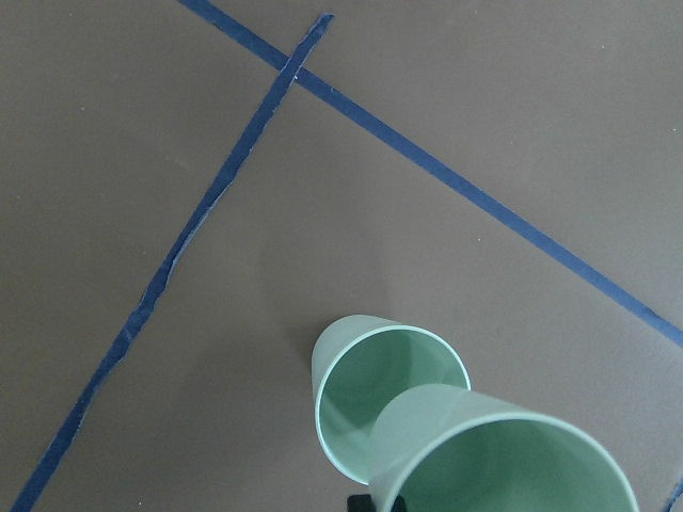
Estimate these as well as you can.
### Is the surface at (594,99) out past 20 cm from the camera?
Yes.

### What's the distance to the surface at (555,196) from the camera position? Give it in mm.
325 mm.

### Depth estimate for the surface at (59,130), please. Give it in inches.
10.4 in.

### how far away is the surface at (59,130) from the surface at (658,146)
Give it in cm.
37.4 cm.

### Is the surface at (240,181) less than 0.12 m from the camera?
No.

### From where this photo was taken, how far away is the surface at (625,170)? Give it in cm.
33.3 cm.

